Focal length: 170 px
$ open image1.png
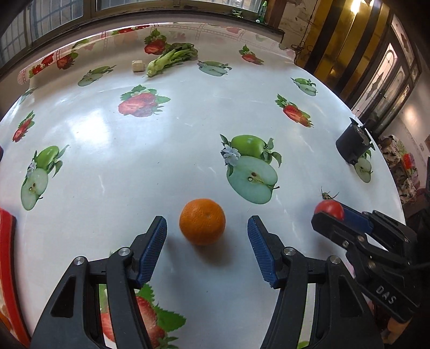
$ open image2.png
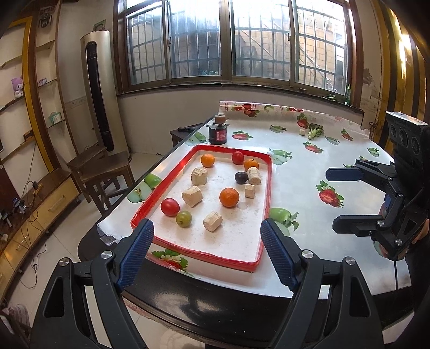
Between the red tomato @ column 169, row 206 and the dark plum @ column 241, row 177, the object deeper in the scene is the dark plum.
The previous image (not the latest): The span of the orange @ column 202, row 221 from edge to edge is 3.4cm.
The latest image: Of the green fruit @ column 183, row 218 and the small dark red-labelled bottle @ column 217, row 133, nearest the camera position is the green fruit.
